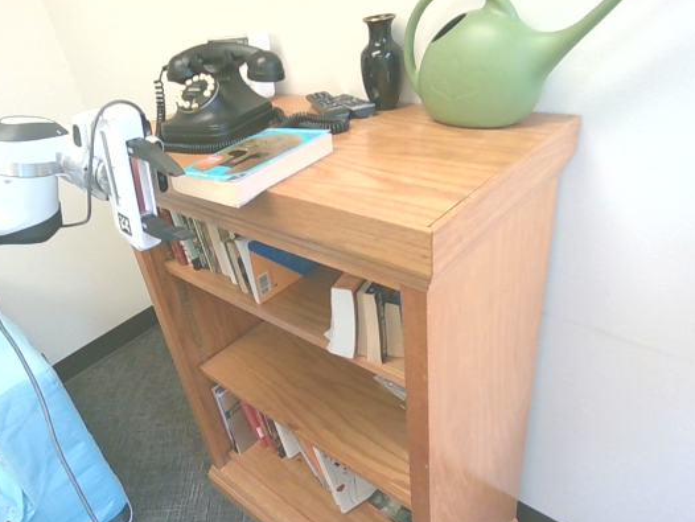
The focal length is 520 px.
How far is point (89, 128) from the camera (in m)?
0.69
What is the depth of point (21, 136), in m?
0.70
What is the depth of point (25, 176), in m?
0.71
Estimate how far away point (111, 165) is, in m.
0.71
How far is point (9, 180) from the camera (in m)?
0.71
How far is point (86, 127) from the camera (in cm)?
69.1
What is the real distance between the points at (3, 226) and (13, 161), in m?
0.09
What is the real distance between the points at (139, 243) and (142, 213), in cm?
4.6
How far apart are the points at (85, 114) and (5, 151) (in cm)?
11.7
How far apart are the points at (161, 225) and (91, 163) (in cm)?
14.1
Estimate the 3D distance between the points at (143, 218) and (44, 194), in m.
0.15
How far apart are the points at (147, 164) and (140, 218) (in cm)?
10.2
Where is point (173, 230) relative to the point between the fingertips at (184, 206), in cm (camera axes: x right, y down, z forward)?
-2.1, 2.7, 3.2
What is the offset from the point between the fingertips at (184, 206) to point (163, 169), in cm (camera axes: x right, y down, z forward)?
-2.0, -4.1, -2.3
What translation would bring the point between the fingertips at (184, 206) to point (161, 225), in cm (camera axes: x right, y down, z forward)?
-4.0, 1.8, 4.5
